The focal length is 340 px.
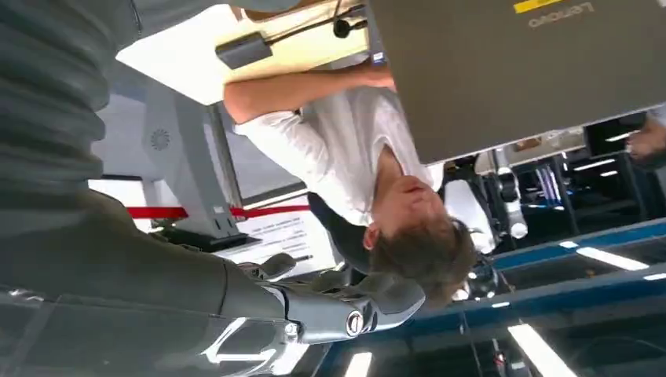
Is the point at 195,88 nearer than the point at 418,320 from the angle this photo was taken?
Yes

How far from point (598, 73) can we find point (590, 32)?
0.043 metres

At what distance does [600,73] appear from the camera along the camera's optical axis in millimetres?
311

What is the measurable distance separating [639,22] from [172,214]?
1396 millimetres

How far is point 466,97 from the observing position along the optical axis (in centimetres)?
33.5

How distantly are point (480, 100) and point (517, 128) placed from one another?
4.4cm

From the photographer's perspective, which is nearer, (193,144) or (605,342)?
(193,144)

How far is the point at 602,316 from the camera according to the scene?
3.243 meters

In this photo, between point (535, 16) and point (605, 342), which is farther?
point (605, 342)

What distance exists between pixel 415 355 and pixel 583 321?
165.8 cm

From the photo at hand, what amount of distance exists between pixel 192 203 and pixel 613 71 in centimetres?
130.2

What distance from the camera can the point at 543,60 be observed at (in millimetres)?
326

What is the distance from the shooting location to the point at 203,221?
131.0cm

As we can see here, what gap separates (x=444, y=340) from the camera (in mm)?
3625

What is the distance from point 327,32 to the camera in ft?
1.643

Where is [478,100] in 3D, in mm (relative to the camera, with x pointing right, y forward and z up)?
(142, 332, 89)

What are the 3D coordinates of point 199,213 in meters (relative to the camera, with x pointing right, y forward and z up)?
(-0.517, 1.313, -0.086)

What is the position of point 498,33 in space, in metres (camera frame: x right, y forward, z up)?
(0.167, 0.342, 0.160)

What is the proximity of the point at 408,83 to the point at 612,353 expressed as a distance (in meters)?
3.643

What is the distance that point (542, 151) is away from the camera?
2.497 meters

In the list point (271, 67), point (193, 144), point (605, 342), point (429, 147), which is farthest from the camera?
point (605, 342)

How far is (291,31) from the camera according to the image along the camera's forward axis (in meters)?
0.479

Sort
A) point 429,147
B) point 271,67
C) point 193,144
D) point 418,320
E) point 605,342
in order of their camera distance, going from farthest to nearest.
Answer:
1. point 418,320
2. point 605,342
3. point 193,144
4. point 271,67
5. point 429,147
